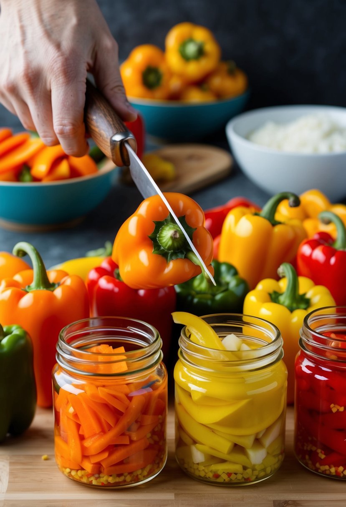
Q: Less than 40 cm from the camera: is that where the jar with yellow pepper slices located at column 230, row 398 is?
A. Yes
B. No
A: B
